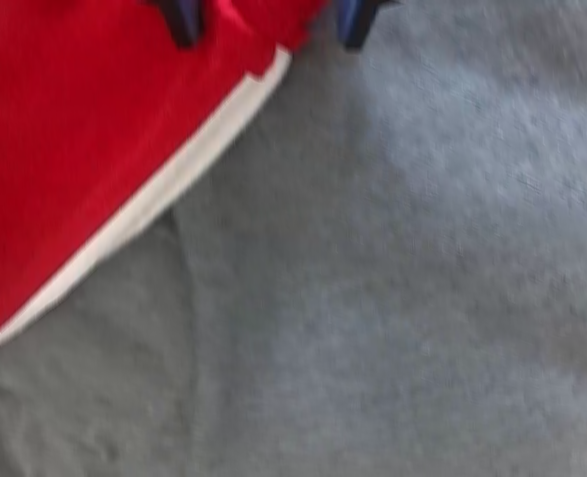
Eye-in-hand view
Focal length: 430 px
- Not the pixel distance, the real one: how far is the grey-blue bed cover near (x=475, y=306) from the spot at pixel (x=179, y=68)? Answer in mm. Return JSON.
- {"answer_mm": 114}
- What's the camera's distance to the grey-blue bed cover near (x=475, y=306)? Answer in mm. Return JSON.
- {"answer_mm": 123}
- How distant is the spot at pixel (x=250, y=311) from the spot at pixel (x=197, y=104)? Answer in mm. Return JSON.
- {"answer_mm": 70}
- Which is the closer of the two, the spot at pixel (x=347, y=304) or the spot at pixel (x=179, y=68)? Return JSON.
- {"answer": "spot at pixel (x=179, y=68)"}
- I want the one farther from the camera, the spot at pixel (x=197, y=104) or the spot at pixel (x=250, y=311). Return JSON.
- {"answer": "spot at pixel (x=250, y=311)"}
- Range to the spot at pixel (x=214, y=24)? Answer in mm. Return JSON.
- {"answer_mm": 102}
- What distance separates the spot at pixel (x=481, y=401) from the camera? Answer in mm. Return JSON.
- {"answer_mm": 127}
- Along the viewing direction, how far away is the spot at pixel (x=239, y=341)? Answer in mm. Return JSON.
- {"answer_mm": 147}
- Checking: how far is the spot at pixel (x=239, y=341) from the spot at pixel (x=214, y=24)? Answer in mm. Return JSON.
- {"answer_mm": 103}
